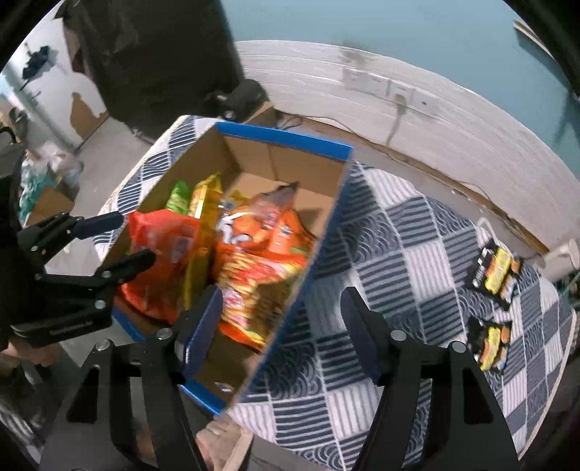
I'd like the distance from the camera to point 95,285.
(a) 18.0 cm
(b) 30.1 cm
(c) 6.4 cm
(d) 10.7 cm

d

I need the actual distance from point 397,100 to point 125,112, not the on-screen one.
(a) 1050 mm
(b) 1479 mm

a

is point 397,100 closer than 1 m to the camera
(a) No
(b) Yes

b

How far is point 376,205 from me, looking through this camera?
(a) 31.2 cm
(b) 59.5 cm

a

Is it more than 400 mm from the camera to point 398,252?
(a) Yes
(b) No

b

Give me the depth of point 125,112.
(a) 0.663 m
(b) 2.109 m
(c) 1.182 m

a

